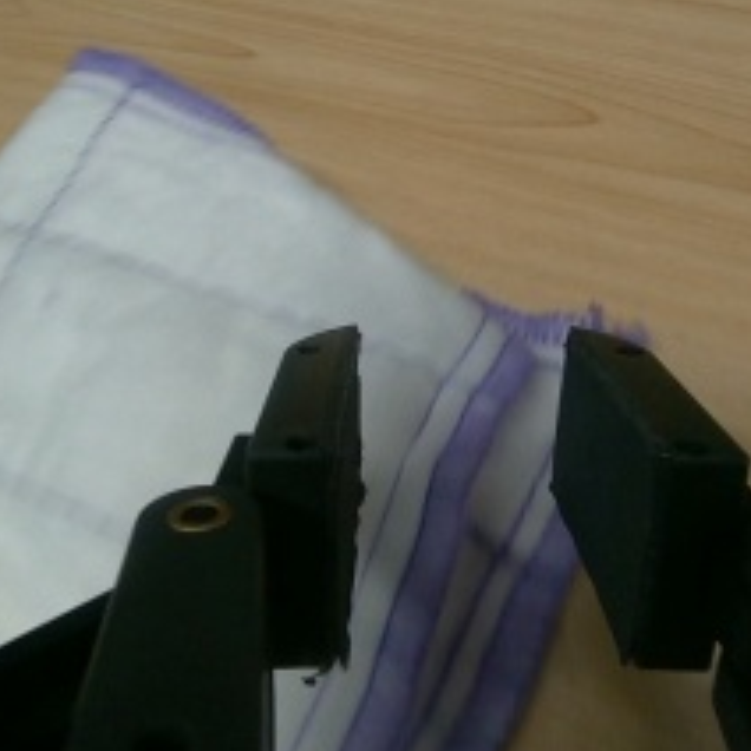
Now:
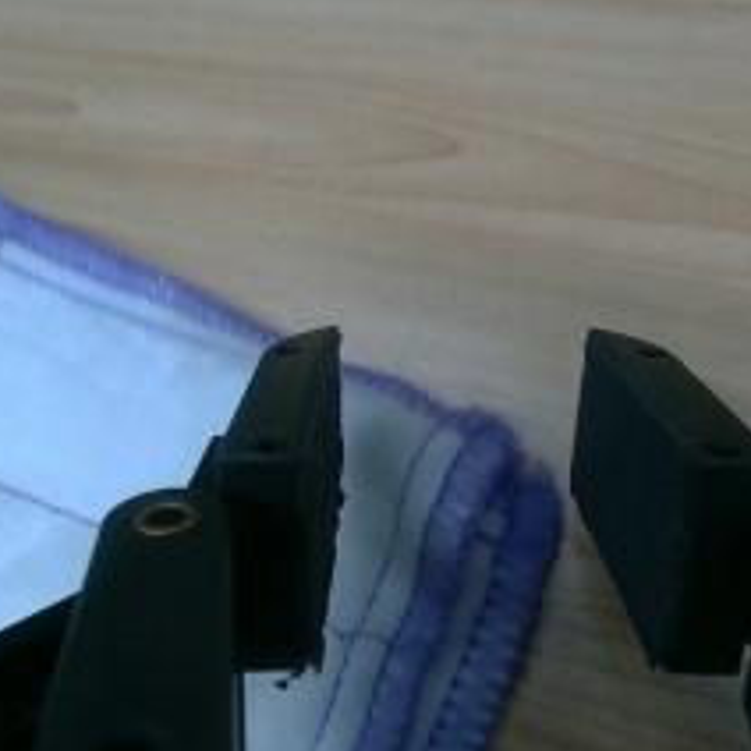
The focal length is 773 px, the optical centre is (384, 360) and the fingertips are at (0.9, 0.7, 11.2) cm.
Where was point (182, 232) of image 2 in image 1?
[345, 163]
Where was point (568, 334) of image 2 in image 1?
[686, 279]
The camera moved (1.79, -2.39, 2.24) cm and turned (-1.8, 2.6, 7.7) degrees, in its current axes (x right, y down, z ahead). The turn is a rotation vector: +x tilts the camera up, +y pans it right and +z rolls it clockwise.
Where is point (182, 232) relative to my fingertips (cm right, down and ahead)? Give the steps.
In image 1: (345, 163)
Lens distortion: small
Without the rotation = (345, 163) rotated by (1.8, -2.6, -7.7) degrees = (281, 146)
Disparity in x = 281 - 182 = 99 px
Pixels from centre = 281 - 384 = -103 px
Depth = (focal length * move right - pixels from centre * move ahead) / disparity = (773 * 1.79 - (-103) * 2.24) / 99 = (1383.67 - (-230.72)) / 99 = 1614.39 / 99 = 16.3 cm
Right of the camera = (x - centre x) * depth / focal length = (182 - 384) * 16.3 / 773 = -4.3 cm
Down from the camera = (y - centre y) * depth / focal length = (232 - 360) * 16.3 / 773 = -2.7 cm
From the fingertips = (right, down, depth) - fingertips = (-4.3, -2.7, 16.3) - (0.9, 0.7, 11.2) = (-5.2, -3.4, 5.1) cm
Is that point where the fingertips would close? no
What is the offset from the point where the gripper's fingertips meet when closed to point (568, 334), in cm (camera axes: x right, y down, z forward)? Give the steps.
In image 1: (686, 279)
Lens distortion: small
Without the rotation = (686, 279) rotated by (1.8, -2.6, -7.7) degrees = (633, 219)
Disparity in y = 219 - 334 = -115 px
Pixels from centre = 219 - 360 = -141 px
Depth = (focal length * move down - pixels from centre * move ahead) / disparity = (773 * (-2.39) - (-141) * 2.24) / (-115) = (-1847.47 - (-315.84)) / (-115) = -1531.63 / (-115) = 13.3 cm
Right of the camera = (x - centre x) * depth / focal length = (568 - 384) * 13.3 / 773 = 3.2 cm
Down from the camera = (y - centre y) * depth / focal length = (334 - 360) * 13.3 / 773 = -0.4 cm
From the fingertips = (right, down, depth) - fingertips = (3.2, -0.4, 13.3) - (0.9, 0.7, 11.2) = (2.3, -1.1, 2.1) cm
Is that point where the fingertips would close? no
